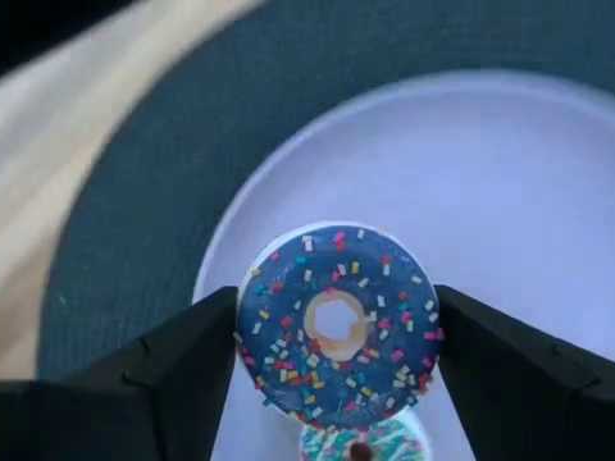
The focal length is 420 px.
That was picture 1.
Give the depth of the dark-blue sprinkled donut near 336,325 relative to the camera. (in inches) 3.8
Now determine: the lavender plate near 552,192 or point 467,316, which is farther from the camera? lavender plate near 552,192
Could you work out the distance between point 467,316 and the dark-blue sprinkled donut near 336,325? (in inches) 1.1
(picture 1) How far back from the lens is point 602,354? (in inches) 6.6
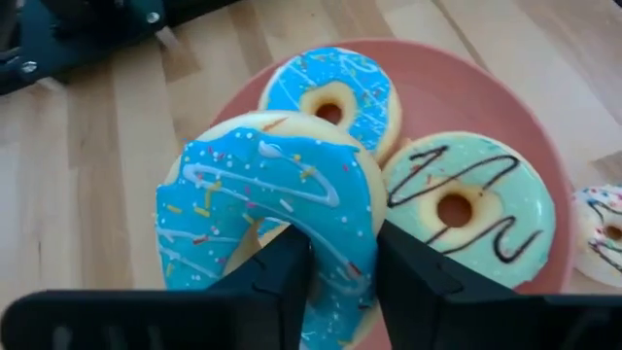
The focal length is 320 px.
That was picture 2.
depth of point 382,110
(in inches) 5.6
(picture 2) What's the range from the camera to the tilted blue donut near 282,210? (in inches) 3.5
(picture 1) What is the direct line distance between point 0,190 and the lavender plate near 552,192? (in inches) 10.4
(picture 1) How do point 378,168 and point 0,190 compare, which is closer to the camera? point 378,168
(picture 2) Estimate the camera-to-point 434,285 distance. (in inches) 2.4
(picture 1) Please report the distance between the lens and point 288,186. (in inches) 6.9
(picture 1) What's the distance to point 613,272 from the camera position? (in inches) 6.4
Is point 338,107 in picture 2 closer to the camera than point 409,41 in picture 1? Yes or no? yes
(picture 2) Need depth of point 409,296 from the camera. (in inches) 2.8
